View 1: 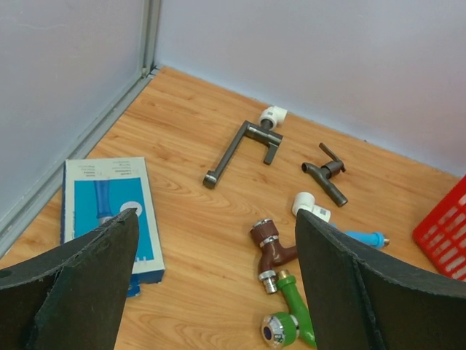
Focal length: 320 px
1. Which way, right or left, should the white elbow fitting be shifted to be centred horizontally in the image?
left
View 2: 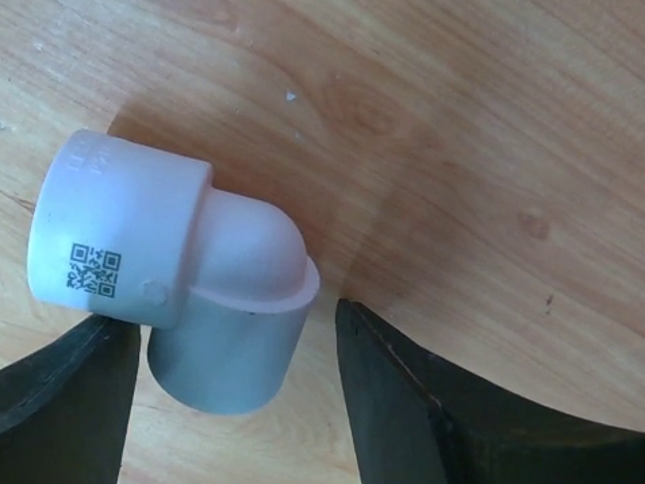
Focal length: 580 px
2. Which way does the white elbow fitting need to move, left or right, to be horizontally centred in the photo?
right
